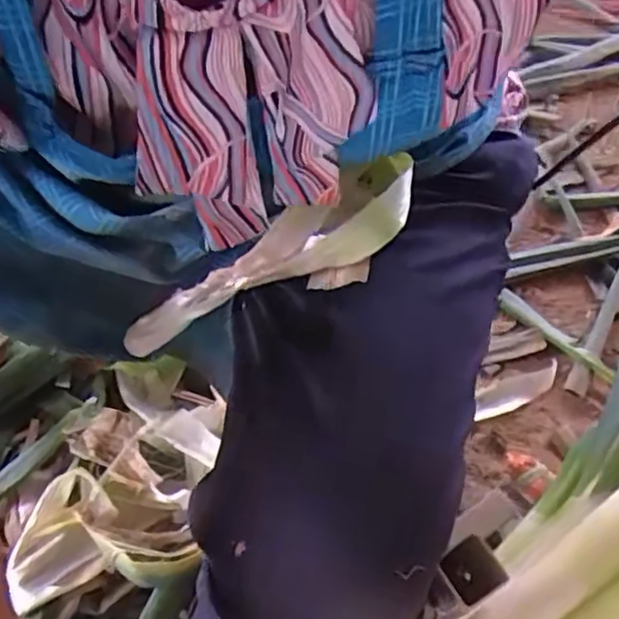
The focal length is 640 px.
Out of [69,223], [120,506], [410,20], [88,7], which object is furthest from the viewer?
[120,506]

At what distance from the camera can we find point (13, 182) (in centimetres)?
38.9

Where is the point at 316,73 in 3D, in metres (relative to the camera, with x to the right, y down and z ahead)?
(0.003, -0.095, 0.260)

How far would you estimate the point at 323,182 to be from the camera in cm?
33.0

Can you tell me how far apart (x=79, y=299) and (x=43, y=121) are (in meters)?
0.20

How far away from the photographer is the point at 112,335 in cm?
47.7

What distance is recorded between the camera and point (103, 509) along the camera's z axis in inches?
23.89

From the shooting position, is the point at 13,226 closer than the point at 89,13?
No

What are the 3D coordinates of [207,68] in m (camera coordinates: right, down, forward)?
(-0.038, -0.091, 0.242)

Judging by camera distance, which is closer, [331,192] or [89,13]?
[89,13]

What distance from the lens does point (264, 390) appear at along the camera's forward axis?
32.1 cm

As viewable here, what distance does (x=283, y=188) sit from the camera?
328mm

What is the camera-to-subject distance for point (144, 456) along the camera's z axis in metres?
0.62

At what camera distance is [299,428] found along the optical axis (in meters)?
0.29

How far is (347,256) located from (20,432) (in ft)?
1.59

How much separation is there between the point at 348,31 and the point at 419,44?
41 mm

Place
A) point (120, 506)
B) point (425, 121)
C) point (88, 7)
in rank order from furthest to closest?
point (120, 506)
point (425, 121)
point (88, 7)

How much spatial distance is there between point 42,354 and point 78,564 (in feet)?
0.76

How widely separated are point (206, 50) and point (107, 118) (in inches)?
2.69

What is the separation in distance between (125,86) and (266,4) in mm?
67

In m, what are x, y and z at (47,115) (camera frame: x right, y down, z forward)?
(-0.111, -0.082, 0.273)

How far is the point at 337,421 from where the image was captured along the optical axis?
0.957ft
